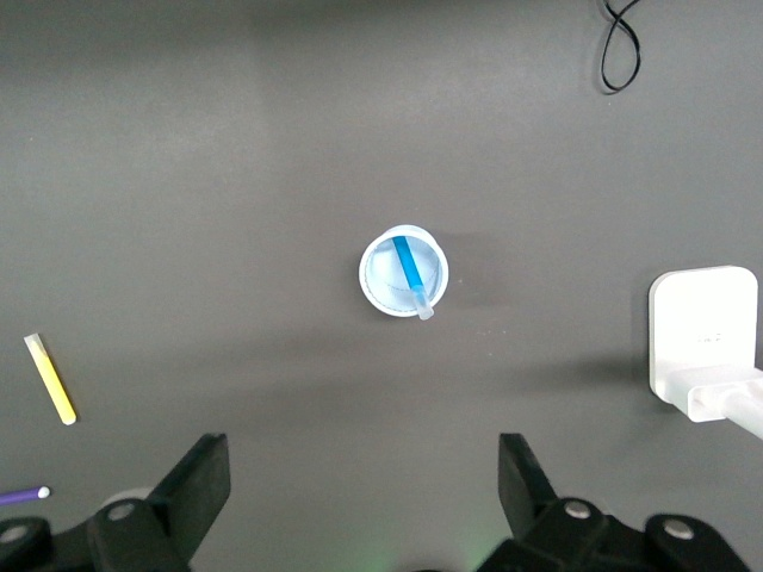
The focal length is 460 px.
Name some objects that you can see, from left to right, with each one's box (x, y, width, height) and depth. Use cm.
1. yellow marker: [24, 334, 52, 91], 61.3 cm
2. white plastic cup: [359, 225, 90, 92], 56.2 cm
3. blue marker: [392, 236, 42, 85], 47.1 cm
4. white plastic device: [650, 266, 113, 173], 55.2 cm

